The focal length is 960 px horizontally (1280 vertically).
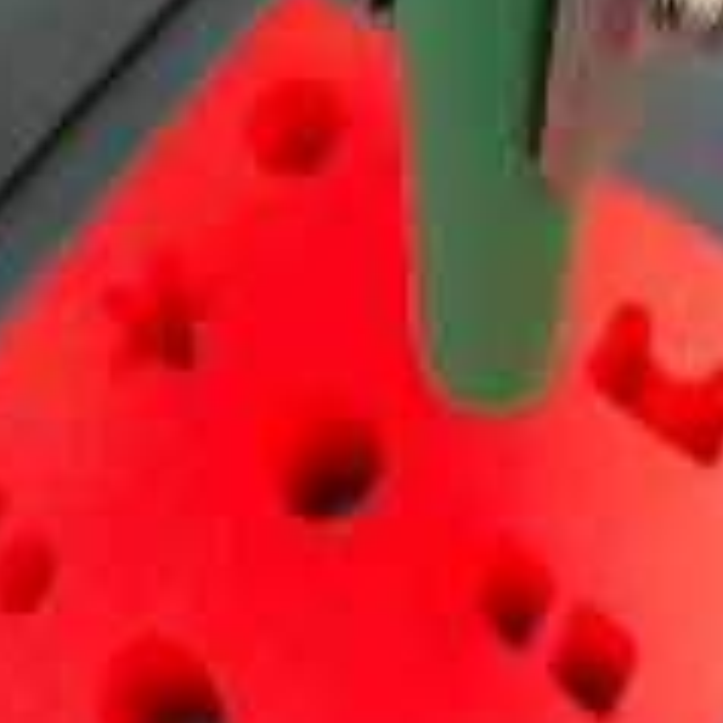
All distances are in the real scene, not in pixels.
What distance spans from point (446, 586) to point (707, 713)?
7.1 centimetres

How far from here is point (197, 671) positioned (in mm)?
274

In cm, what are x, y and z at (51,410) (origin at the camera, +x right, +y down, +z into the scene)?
(-9.3, 1.0, 29.6)

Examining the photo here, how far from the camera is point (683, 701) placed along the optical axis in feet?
0.797

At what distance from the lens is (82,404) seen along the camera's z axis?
296mm

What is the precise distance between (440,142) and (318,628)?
0.141 meters

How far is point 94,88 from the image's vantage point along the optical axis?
416 millimetres

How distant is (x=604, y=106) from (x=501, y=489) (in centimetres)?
15.2

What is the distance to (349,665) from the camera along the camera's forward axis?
0.256 meters

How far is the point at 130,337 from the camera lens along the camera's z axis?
322 mm

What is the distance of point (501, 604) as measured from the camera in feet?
0.936

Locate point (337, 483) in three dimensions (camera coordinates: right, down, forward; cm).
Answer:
(-0.8, 3.0, 32.5)

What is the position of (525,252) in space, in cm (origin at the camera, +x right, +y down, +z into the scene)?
(2.8, -1.4, 16.1)

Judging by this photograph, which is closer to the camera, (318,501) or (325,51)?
(318,501)

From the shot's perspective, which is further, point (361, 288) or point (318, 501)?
point (318, 501)

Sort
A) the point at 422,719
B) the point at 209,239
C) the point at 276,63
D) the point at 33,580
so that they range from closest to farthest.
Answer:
the point at 422,719, the point at 33,580, the point at 209,239, the point at 276,63

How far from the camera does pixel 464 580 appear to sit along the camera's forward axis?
262 millimetres

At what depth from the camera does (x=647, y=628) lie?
25.1 cm

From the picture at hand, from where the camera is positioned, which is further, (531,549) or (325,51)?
(325,51)

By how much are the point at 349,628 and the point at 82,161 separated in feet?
0.704

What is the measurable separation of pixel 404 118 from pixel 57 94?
28.6 cm

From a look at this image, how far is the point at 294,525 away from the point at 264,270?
68 mm

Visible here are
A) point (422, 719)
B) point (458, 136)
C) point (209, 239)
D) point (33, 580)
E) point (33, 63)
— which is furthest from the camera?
point (33, 63)
